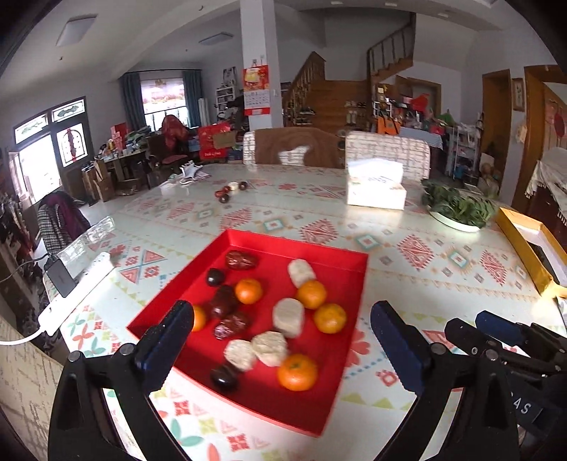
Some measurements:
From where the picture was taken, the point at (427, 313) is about 0.23 meters away.
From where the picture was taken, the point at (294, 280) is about 0.28 meters away.
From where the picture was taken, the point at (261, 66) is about 2.01 meters away.
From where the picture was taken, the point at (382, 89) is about 2.17 meters away.
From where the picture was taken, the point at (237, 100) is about 2.50 meters away.
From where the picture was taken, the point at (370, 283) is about 0.29 meters away.
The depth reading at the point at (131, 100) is 3.61 meters.
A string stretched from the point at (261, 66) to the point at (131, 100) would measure 4.08 meters.
